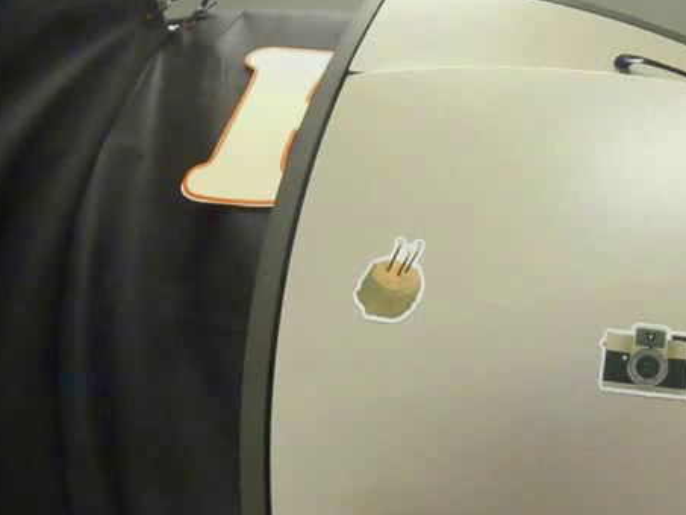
Find the real distance, not the image one, between point (164, 406) and point (580, 249). Report lengths in centimetres. No need to be exact. Tell me briefly.
Answer: roughly 55 centimetres
Find the real distance, not the image one, between point (265, 167) and point (514, 380). Report lengths in centimetres. No need to be exact. Tell me briefly.
Answer: roughly 49 centimetres
Find the real distance, not the image one, between point (317, 387) and point (670, 353). Report lengths in centimetres. No need to be exact. Tell me briefly.
Answer: roughly 18 centimetres
Check whether the distance from the camera to point (670, 353) is below 9 centimetres.
Answer: no
What depth does the camera see point (164, 406) at in centimetres? No need to be exact. Tell me briefly.
Answer: It's about 58 centimetres away.
